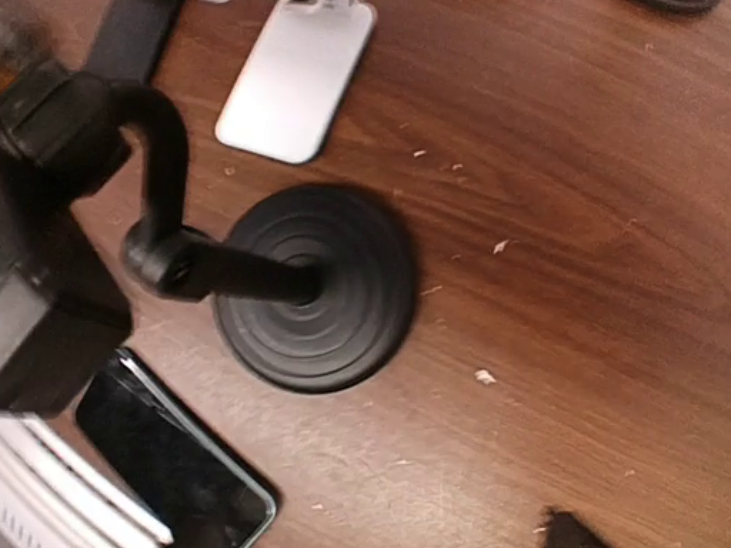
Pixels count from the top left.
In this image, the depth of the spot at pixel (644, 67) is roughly 24.0 centimeters.
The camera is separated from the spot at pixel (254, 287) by 18.2 centimeters.
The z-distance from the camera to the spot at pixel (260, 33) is 28.6 centimeters.
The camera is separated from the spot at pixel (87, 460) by 28.1 centimeters.
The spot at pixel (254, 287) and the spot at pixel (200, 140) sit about 15.0 centimeters from each other.
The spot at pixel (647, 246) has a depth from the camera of 23.2 centimeters.
